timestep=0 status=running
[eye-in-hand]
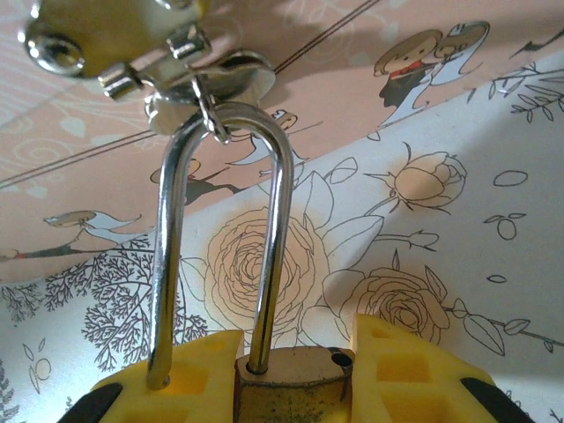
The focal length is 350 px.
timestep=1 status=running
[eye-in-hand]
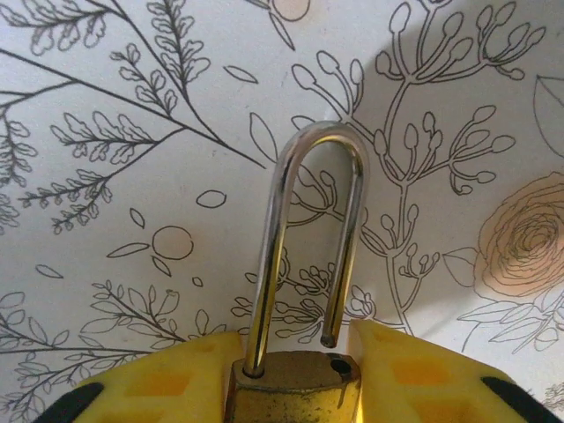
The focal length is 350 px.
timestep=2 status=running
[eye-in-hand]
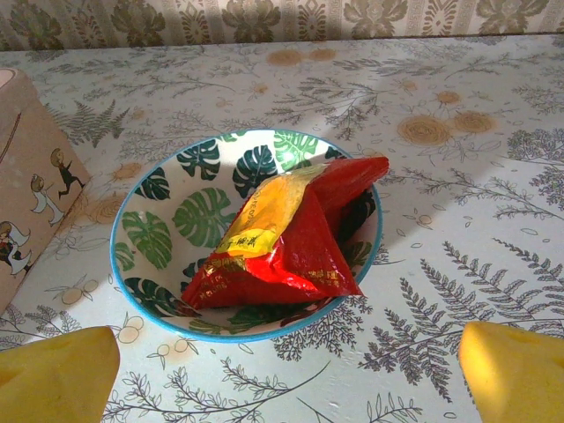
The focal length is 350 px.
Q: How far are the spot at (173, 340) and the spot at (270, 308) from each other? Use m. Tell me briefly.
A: Around 0.055 m, point to point.
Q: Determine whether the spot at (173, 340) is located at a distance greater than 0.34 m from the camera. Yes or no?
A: no
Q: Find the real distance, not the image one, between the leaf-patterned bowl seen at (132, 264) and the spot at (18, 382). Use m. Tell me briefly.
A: ~0.086 m
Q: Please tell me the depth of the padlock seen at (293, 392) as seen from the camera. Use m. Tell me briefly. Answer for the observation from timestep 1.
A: Maybe 0.073 m.
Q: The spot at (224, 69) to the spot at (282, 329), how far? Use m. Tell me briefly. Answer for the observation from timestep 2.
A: Just about 0.322 m.
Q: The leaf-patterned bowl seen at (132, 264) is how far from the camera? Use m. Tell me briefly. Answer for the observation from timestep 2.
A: Depth: 0.148 m.
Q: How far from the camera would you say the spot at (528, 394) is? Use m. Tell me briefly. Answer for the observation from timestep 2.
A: Looks like 0.069 m.
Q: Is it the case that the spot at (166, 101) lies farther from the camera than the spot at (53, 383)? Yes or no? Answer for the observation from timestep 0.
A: no
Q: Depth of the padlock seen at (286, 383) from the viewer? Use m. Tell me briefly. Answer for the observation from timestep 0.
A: About 0.072 m from the camera.
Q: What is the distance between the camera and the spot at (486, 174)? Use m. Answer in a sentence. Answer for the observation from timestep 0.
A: It's 0.095 m away.
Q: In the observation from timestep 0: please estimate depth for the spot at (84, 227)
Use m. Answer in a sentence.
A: I'd estimate 0.107 m.
